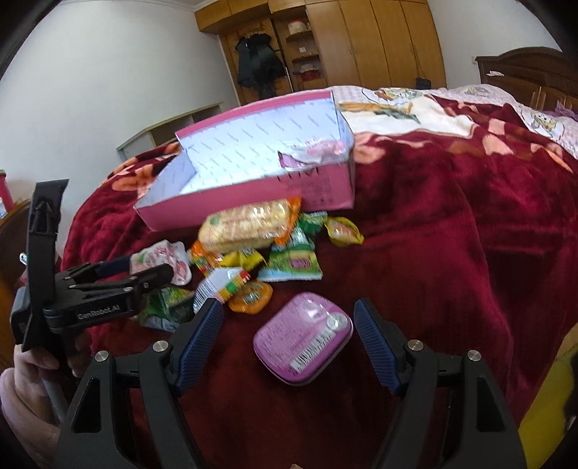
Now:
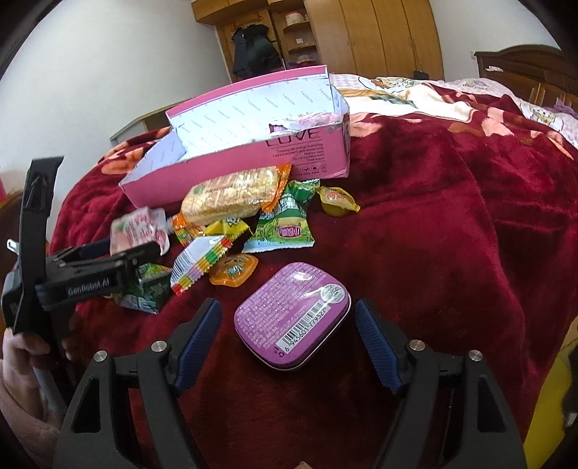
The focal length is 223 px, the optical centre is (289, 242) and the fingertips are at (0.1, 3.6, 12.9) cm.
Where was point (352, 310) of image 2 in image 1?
[354, 333]
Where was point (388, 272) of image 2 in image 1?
[386, 301]
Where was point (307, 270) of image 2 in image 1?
[315, 300]
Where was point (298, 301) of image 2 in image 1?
[307, 328]
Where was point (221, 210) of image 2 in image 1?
[237, 242]
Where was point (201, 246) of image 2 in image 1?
[221, 277]
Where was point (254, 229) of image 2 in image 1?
[268, 260]
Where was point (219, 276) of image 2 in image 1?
[237, 302]
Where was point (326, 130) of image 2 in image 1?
[333, 166]
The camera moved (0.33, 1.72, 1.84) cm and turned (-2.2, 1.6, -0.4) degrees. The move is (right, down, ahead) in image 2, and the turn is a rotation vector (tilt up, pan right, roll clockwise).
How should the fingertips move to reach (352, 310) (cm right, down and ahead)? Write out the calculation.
Same point in image 1: (354, 333)
Lens distortion: too large to triangulate
Estimated depth ≈ 11.3 cm
Right of the camera ≈ 3.4 cm
Down from the camera ≈ 3.7 cm
Offset = (right, down, depth) - fingertips = (3.4, 3.7, 11.3) - (0.1, 3.6, 12.9) = (3.3, 0.1, -1.6) cm
Is that point where the fingertips would close? maybe
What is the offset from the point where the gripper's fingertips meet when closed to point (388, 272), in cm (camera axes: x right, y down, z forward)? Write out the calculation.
Same point in image 1: (386, 301)
Lens distortion: too large to triangulate
Estimated depth ≈ 11.8 cm
Right of the camera ≈ 5.7 cm
Down from the camera ≈ 1.7 cm
Offset = (right, down, depth) - fingertips = (5.7, 1.7, 11.8) - (0.1, 3.6, 12.9) = (5.6, -1.9, -1.1) cm
Is that point where the fingertips would close? no
